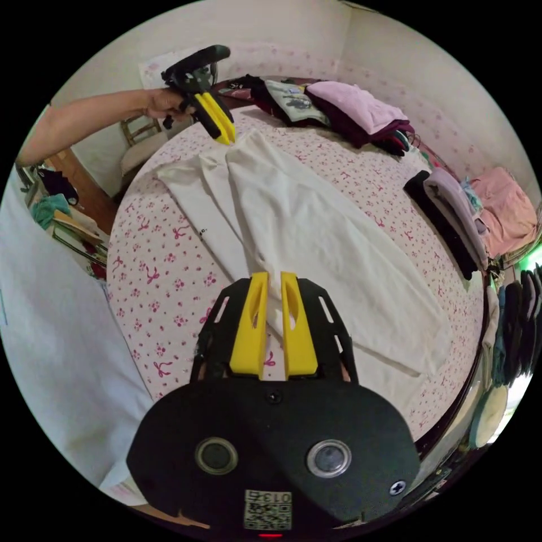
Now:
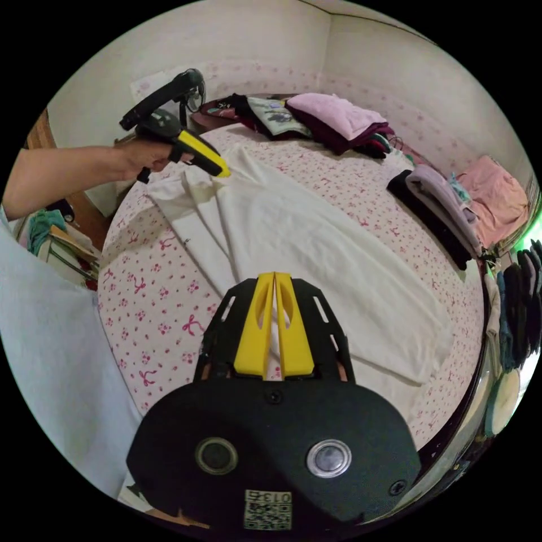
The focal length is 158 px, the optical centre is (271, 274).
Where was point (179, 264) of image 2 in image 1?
[195, 255]
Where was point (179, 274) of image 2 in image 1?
[195, 266]
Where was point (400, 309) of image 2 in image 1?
[407, 313]
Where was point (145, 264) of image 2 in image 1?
[158, 253]
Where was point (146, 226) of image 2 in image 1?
[158, 212]
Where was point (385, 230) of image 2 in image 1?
[400, 233]
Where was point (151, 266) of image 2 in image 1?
[164, 255]
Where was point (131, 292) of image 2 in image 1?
[143, 282]
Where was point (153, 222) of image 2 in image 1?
[165, 209]
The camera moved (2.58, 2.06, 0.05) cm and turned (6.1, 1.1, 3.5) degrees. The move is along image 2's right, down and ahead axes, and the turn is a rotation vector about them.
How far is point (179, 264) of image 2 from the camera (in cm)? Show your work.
Match in image 1: (195, 255)
Lens distortion: too large to triangulate
Depth ≈ 25.7 cm
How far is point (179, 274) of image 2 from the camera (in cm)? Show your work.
Match in image 1: (195, 266)
Lens distortion: too large to triangulate
Depth ≈ 24.9 cm
